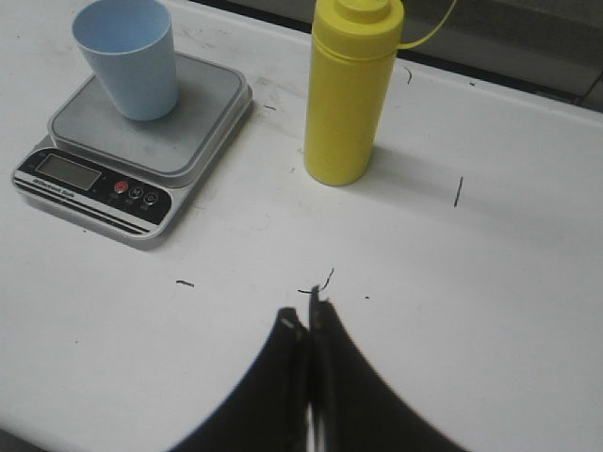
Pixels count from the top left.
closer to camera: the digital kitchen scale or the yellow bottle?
the yellow bottle
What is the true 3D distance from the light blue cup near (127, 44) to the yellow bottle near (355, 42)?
~209 mm
